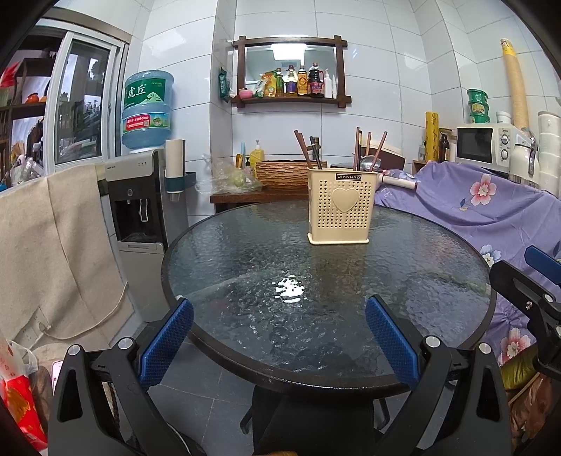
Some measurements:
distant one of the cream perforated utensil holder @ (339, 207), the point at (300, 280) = the cream perforated utensil holder @ (339, 207)
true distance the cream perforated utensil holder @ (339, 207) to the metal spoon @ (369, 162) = 0.138 m
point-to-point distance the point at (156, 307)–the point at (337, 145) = 1.489 m
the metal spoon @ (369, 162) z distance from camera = 0.437 m
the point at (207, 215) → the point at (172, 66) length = 0.902 m
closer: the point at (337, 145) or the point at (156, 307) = the point at (156, 307)
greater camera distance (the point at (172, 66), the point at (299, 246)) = the point at (172, 66)
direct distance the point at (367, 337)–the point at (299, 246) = 0.266 m
